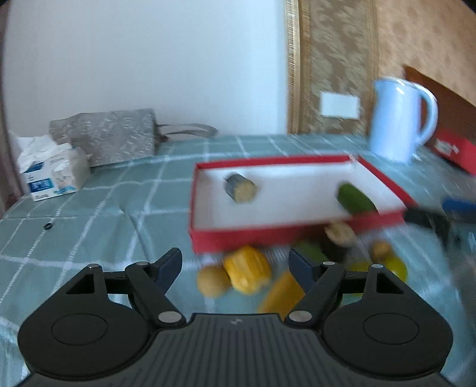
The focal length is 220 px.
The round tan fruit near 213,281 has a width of 1 in.
